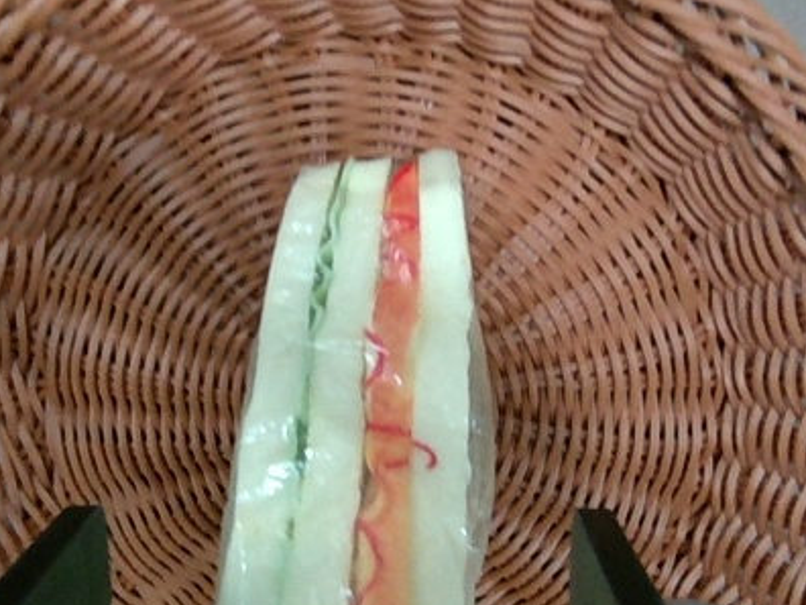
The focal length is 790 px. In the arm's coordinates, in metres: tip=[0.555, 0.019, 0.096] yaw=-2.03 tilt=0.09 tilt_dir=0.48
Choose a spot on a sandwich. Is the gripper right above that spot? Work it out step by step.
Sandwich: at (359, 461)
Spot straight below the gripper: (345, 520)
Error right in the picture ~ 0.002 m
Error up in the picture ~ 0.012 m
Picture right, in the arm's axes = (cos(yaw), sin(yaw)) = (cos(-2.03), sin(-2.03)) = (-0.443, -0.896)
Picture up, in the arm's axes = (-sin(yaw), cos(yaw)) = (0.896, -0.443)
Move = error right * picture right + error up * picture up = 0.002 * (-0.443, -0.896) + 0.012 * (0.896, -0.443) = (0.010, -0.007) m
Target = tip + move = (0.555, 0.019) + (0.010, -0.007) = (0.565, 0.012) m
Length of the move = sqrt(0.010**2 + (-0.007)**2) = 0.012 m
Lined up (within 0.02 m)? 0.012 < 0.02, so yes
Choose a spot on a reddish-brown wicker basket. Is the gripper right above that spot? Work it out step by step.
Reddish-brown wicker basket: at (705, 176)
Spot straight below the gripper: (345, 520)
Error right in the picture ~ 0.090 m
Error up in the picture ~ 0.070 m
Picture right, in the arm's axes = (cos(yaw), sin(yaw)) = (cos(-2.03), sin(-2.03)) = (-0.443, -0.896)
Picture up, in the arm's axes = (-sin(yaw), cos(yaw)) = (0.896, -0.443)
Move = error right * picture right + error up * picture up = 0.090 * (-0.443, -0.896) + 0.070 * (0.896, -0.443) = (0.023, -0.112) m
Target = tip + move = (0.555, 0.019) + (0.023, -0.112) = (0.578, -0.093) m
Length of the move = sqrt(0.023**2 + (-0.112)**2) = 0.114 m
Lined up (within 0.02 m)? 0.114 >= 0.02, so no
